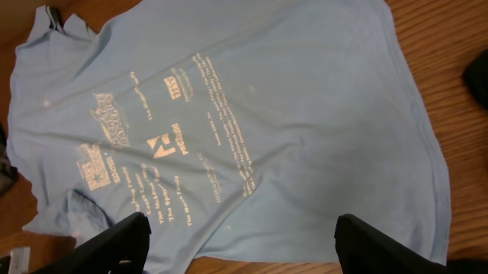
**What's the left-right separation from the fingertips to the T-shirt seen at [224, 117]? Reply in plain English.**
The arm's lateral step to align the jaws with the T-shirt seen at [224, 117] is 1.1 inches left.

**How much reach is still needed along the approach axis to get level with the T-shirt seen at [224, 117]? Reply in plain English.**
For the fingertips to be even with the T-shirt seen at [224, 117], the arm must advance 11.3 inches.

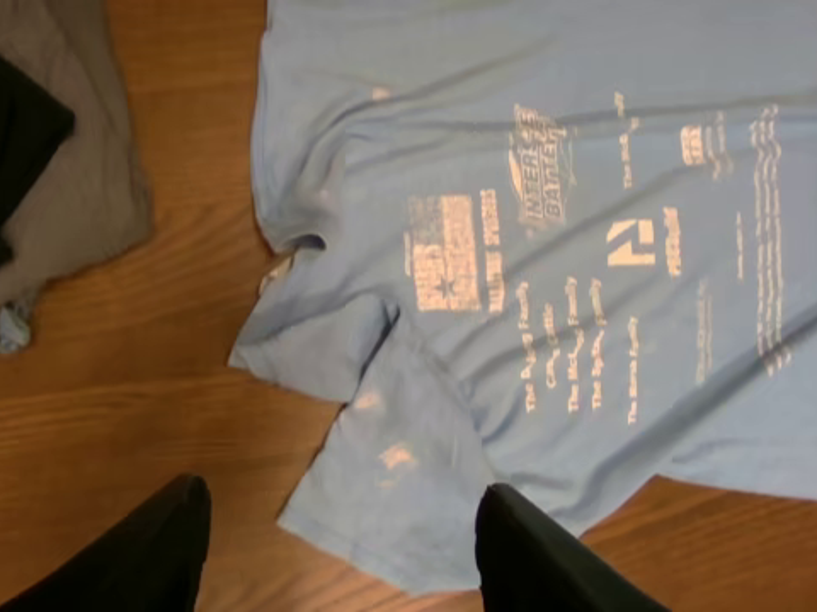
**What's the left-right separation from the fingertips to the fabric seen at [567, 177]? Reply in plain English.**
The arm's lateral step to align the jaws with the fabric seen at [567, 177] is 6.9 inches right.

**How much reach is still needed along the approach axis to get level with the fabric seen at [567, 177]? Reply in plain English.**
For the fingertips to be even with the fabric seen at [567, 177], the arm must advance 14.7 inches.

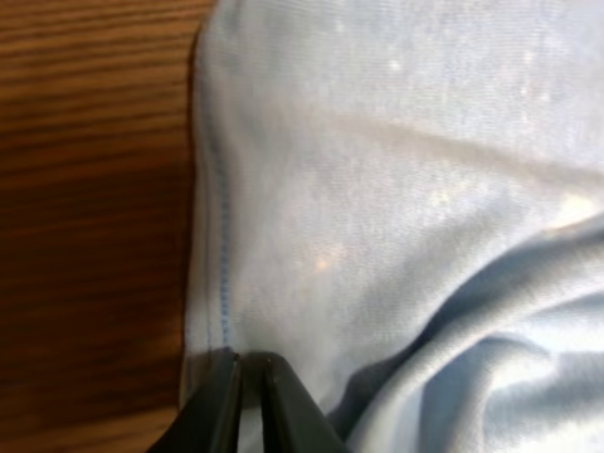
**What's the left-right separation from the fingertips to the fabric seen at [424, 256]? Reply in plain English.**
The arm's lateral step to align the jaws with the fabric seen at [424, 256] is 1.6 inches right.

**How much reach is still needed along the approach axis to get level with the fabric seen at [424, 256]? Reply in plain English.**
For the fingertips to be even with the fabric seen at [424, 256], the arm must advance 0.5 inches.

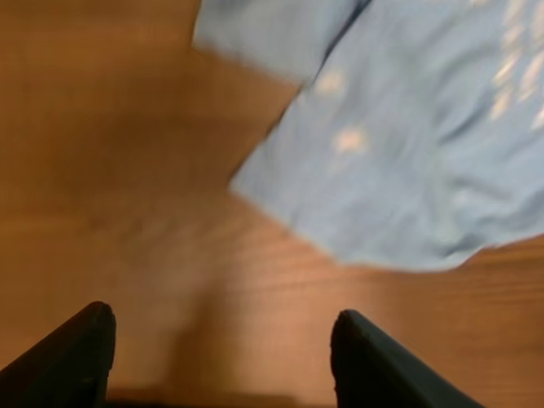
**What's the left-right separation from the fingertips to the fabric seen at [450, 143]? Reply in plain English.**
The arm's lateral step to align the jaws with the fabric seen at [450, 143] is 6.9 inches right.

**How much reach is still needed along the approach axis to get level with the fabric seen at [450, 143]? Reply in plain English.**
For the fingertips to be even with the fabric seen at [450, 143], the arm must advance 9.2 inches.

